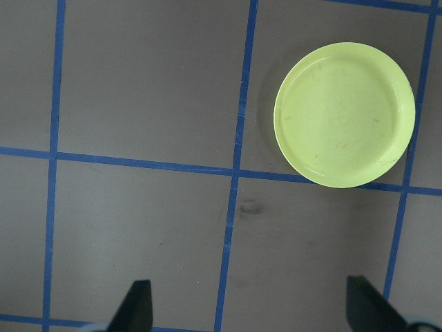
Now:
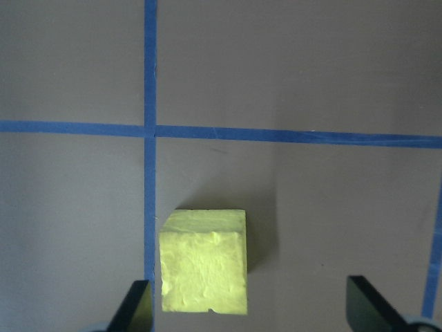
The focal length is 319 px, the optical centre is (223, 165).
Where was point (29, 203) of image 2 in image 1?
out of view
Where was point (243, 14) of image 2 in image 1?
[113, 90]
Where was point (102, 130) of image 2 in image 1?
[21, 153]
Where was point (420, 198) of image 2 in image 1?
[218, 204]
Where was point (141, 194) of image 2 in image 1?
[45, 195]
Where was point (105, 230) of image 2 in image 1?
[19, 218]
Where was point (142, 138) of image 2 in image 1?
[47, 159]
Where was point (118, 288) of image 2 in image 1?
[26, 258]
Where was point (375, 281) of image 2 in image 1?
[192, 254]
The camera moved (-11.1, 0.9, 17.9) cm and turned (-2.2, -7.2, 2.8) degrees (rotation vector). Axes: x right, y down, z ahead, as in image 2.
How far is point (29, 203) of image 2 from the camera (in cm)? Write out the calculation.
Match in image 1: out of view, so can't triangulate
Depth ≈ 28.9 cm
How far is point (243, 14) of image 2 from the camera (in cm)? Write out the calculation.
Match in image 1: (113, 90)
Lens distortion: small
Corrected for the turn = (113, 90) rotated by (2.2, 7.2, -2.8) degrees = (152, 84)
Parallax in x = 152 - 243 = -91 px
Pixels from centre = 152 - 223 = -71 px
Depth = (focal length × move right - pixels from centre × move ahead) / parallax = (319 × (-11.1) - (-71) × 17.9) / (-91) = (-3540.9 - (-1270.9)) / (-91) = -2270 / (-91) = 24.9 cm
